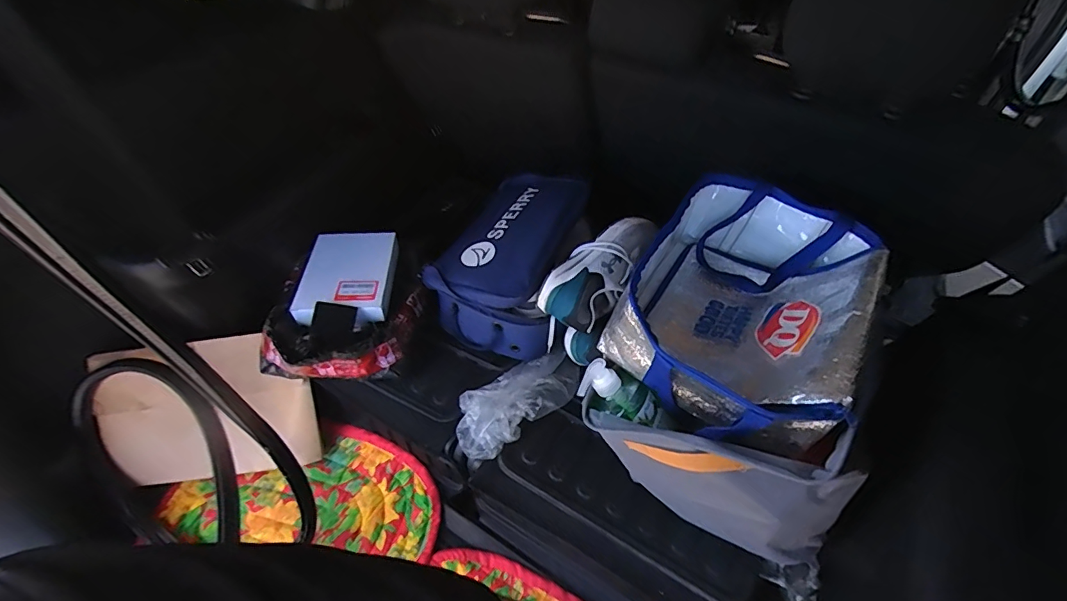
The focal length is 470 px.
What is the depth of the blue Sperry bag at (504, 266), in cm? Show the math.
Opposite edges: (523, 174), (482, 350)
Actual size ≈ 34.3 cm
Apparent size = √((523 − 482)² + (350 − 174)²) = 181 px
Distance = focal length × actual size / apparent size = 470 × 34.3 / 181 = 89.1 cm
